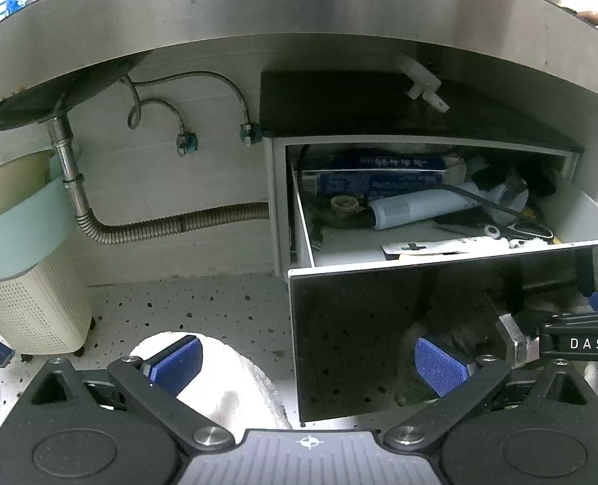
Measured from the camera, the spot at pixel 54,305 is 24.5 inches away.
Between the spot at pixel 546,385 and the spot at pixel 389,82, the greater distance from the camera belongs to the spot at pixel 389,82.
Of the spot at pixel 125,301 and the spot at pixel 506,117, the more distant from the viewpoint is the spot at pixel 125,301.
The spot at pixel 127,240 appears at a camera distance of 23.3 inches.
By my estimate, the spot at pixel 430,20 is 7.8 inches from the camera.
In the real scene, the spot at pixel 125,301 and the spot at pixel 546,385 are separated by 41.9 inches, point to point.
